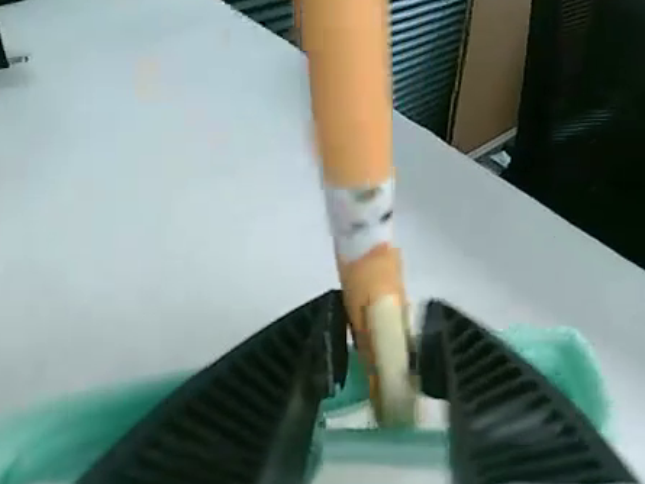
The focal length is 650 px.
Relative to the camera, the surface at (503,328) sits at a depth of 41 cm.
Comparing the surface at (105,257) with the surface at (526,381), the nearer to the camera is the surface at (526,381).
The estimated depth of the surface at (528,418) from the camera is 9 cm.
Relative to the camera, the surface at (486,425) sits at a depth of 9 cm.
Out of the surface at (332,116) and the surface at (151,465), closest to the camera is the surface at (151,465).
